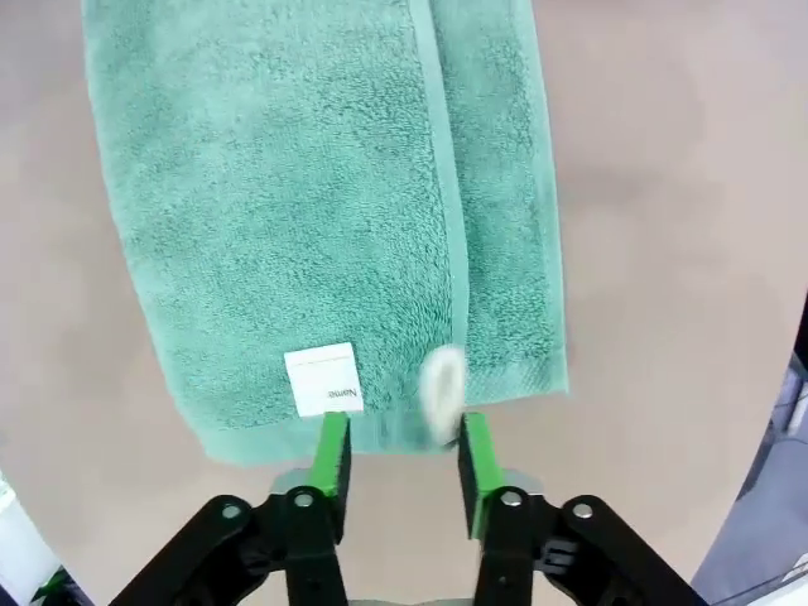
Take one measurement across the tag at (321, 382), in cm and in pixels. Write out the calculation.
Physical span: about 3.3 cm
Endpoints: (292, 388), (358, 375)
Span in pixels = sqrt((358 - 292)^2 + (388 - 375)^2) = 67 px
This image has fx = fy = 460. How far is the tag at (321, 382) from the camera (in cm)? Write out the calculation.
Depth = focal length * physical span / span in pixels = 460 * 3.3 / 67 = 22.7 cm
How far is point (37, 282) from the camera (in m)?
0.198
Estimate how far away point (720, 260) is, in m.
0.191
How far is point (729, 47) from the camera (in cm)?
15.0
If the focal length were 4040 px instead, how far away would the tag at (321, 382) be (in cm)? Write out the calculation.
Depth = focal length * physical span / span in pixels = 4040 * 3.3 / 67 = 199.0 cm
